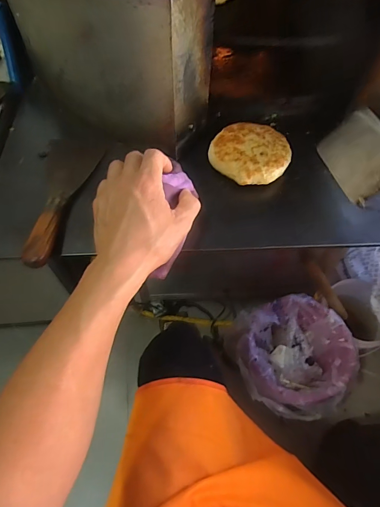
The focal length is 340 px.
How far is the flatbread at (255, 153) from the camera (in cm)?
42.4
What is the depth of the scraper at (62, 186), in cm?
43.2
